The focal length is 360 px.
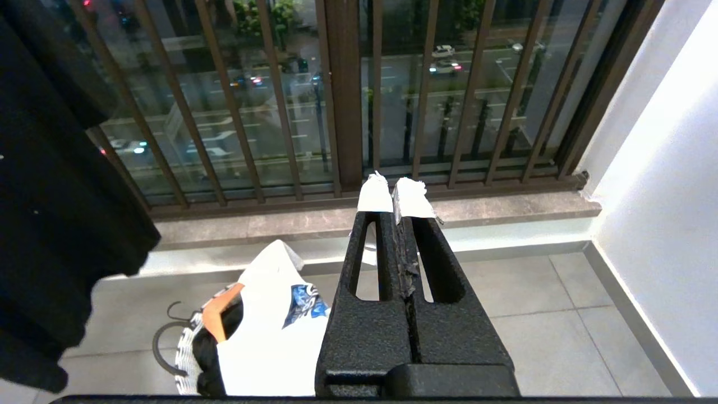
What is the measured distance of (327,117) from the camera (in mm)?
1006

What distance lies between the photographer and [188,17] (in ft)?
2.640

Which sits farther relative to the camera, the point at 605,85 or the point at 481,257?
the point at 481,257

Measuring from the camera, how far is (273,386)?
2.620 feet

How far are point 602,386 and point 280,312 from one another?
994 mm

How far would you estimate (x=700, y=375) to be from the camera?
0.996 meters

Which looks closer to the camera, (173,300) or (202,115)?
(202,115)

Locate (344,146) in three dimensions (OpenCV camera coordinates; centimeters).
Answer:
(-4.9, -16.5, 109.3)

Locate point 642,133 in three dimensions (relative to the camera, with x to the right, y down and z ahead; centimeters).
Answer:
(78.5, -18.8, 100.1)

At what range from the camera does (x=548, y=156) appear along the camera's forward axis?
1233 millimetres

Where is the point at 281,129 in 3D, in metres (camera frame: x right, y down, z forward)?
(-0.232, -0.209, 1.056)

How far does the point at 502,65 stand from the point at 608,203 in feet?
2.127

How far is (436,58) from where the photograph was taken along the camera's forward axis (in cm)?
91.2

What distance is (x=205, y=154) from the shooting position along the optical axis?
1.063m

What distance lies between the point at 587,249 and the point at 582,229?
106mm

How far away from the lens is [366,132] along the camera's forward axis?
3.569 feet

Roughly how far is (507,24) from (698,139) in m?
0.568

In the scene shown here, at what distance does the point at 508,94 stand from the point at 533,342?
797mm

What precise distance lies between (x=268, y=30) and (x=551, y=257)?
126.4cm

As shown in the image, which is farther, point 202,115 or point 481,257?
point 481,257

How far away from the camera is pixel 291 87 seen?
3.151 ft
